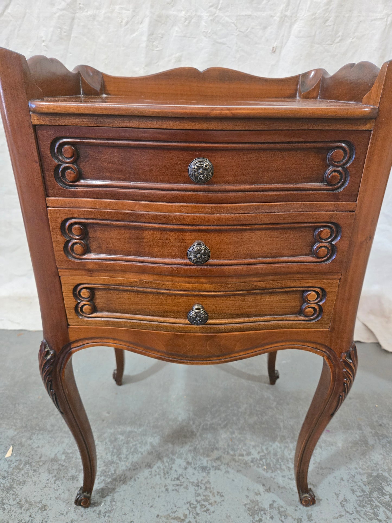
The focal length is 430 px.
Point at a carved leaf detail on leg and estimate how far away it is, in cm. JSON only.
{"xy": [48, 371], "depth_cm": 54.1}
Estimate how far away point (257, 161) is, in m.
0.453
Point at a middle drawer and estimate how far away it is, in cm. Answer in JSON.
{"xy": [200, 242], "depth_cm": 47.9}
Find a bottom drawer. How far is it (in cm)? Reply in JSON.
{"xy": [199, 303], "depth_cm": 51.4}
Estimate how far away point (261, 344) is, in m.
0.540
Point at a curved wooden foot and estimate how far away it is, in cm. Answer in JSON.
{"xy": [70, 412], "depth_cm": 57.8}
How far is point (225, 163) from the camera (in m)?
0.451
